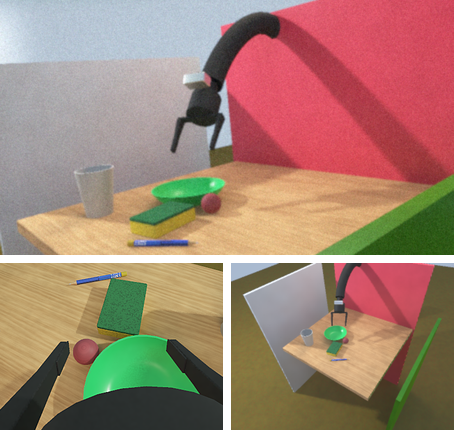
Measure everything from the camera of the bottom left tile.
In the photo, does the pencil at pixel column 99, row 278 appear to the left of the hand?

Yes.

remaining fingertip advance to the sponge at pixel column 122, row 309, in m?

0.142 m.

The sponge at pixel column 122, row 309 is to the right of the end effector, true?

Yes.

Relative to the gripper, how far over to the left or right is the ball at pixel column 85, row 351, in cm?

4.1 cm left.

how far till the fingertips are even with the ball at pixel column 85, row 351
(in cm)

8.0 cm.

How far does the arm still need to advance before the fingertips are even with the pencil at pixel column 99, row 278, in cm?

22.9 cm.

